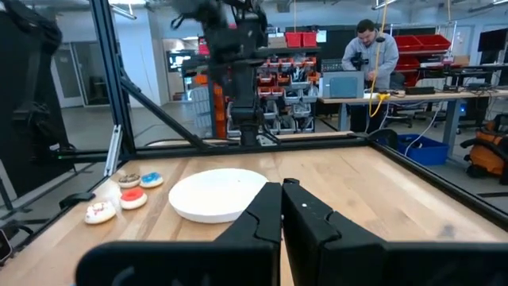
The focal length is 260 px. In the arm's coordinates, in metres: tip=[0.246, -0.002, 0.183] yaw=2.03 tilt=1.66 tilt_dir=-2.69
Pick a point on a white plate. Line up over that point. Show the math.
White plate: pixel (210, 197)
Spot straight below the gripper: below the picture
Error right in the picture: about -0.105 m
Error up in the picture: about 0.359 m
Picture right, in the arm's axes = (cos(yaw), sin(yaw)) = (cos(2.03), sin(2.03)) = (-0.443, 0.896)
Picture up, in the arm's axes = (-sin(yaw), cos(yaw)) = (-0.896, -0.443)
Move = error right * picture right + error up * picture up = -0.105 * (-0.443, 0.896) + 0.359 * (-0.896, -0.443) = (-0.275, -0.253) m
New position = tip + move = (0.246, -0.002) + (-0.275, -0.253) = (-0.029, -0.255) m
Length of the move = sqrt((-0.275)^2 + (-0.253)^2) = 0.374 m
Lined up to begin with (within 0.02 m)? 0.374 >= 0.02, so no
